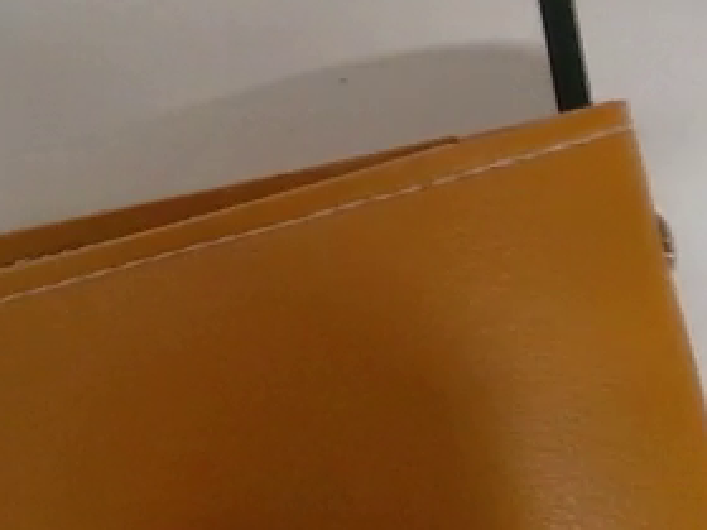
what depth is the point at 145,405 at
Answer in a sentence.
Measured from the camera, the point at 145,405 is 92 mm away.
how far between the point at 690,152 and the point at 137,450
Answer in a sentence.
As the crow flies, the point at 690,152 to the point at 137,450 is 67 mm.
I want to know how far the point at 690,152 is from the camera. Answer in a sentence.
The point at 690,152 lies at roughly 112 mm from the camera.
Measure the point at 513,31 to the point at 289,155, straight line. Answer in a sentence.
As the crow flies, the point at 513,31 to the point at 289,155 is 28 mm.
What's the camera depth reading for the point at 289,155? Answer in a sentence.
In this image, the depth of the point at 289,155 is roughly 109 mm.
